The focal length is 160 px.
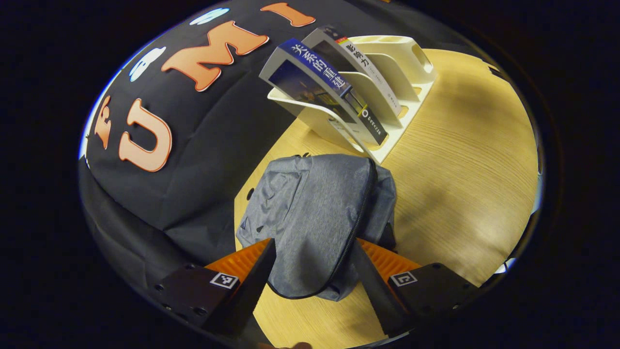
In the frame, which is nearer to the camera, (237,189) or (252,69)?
(252,69)

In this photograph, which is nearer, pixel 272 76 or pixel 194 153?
pixel 272 76

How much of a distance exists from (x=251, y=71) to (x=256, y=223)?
0.62 meters

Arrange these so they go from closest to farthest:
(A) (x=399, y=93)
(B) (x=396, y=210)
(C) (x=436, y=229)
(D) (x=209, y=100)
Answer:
(C) (x=436, y=229)
(B) (x=396, y=210)
(A) (x=399, y=93)
(D) (x=209, y=100)

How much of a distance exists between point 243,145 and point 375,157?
54.8cm

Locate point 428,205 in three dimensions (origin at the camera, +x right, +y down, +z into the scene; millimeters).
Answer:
(166, 43, 165)

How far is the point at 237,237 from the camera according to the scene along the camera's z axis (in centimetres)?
40.4

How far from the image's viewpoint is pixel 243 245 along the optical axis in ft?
1.19

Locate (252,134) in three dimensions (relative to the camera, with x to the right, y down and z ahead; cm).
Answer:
(-24.0, -21.1, 60.3)

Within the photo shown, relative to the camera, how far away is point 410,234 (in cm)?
16.6

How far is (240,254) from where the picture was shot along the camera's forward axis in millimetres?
104

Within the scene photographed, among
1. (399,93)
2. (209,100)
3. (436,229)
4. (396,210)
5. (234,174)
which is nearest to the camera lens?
(436,229)

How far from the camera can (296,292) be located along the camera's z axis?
0.15 metres

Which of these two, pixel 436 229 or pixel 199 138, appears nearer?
pixel 436 229

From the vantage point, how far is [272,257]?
132 mm

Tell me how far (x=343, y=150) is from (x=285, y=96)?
0.20 meters

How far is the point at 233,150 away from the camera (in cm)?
59.9

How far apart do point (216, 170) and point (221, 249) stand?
1.718ft

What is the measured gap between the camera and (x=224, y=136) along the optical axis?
0.55 meters

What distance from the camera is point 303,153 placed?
0.45 m

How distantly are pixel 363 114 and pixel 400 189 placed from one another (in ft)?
0.48

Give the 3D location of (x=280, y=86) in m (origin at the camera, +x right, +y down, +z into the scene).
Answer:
(-0.058, -0.211, 0.259)

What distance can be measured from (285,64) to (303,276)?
33.5cm
